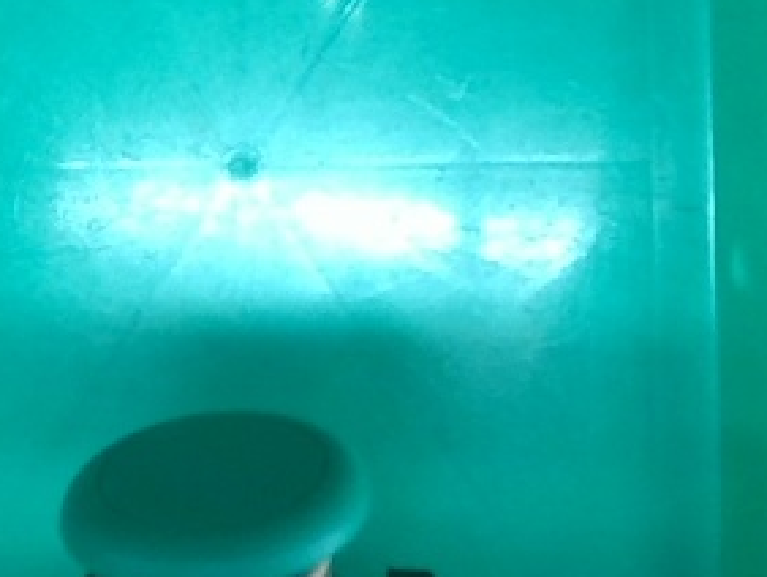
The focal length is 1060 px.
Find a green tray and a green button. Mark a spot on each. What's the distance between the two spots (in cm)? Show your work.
Green tray: pixel (303, 4), depth ~ 23.7 cm
Green button: pixel (224, 507), depth ~ 13.4 cm
Difference across the image ~ 8.8 cm
Depth difference = 23.7 - 13.4 = 10.3 cm
Total distance = sqrt(difference across the image**2 + depth difference**2) = sqrt(8.8**2 + 10.3**2) = 13.5 cm
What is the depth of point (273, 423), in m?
0.153
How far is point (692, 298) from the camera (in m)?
0.237
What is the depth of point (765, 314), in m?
0.226
